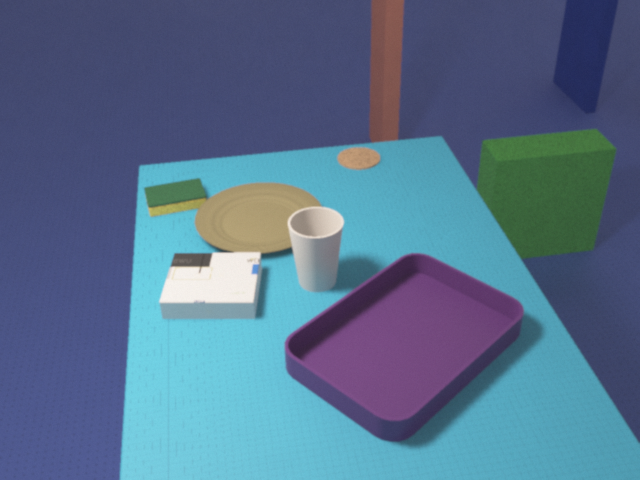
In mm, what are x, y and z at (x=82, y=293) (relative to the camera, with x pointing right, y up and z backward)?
(-778, -175, -2469)

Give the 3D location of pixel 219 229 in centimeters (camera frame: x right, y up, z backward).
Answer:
(-17.6, 1.8, -131.9)

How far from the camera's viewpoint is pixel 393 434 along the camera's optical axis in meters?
0.932

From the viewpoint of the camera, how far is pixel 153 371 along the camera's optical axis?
1.049 m

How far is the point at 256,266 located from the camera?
3.888 feet

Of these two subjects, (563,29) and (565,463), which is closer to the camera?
(565,463)

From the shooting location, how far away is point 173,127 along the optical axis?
3.437 meters

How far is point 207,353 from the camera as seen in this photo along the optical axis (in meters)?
1.076

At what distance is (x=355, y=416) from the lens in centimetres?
95.9

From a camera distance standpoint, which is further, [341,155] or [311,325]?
[341,155]

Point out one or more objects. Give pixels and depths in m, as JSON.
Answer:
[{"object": "cup", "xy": [316, 250], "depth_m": 1.124}, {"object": "coaster", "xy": [358, 158], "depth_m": 1.522}]

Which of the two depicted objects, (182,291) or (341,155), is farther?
(341,155)

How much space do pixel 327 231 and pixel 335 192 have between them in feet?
0.819

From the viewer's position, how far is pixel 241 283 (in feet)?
3.776

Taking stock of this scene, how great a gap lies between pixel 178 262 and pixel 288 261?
0.180 meters

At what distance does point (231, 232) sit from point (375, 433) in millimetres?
504

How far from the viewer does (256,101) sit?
11.960ft

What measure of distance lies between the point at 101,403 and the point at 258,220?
1004mm
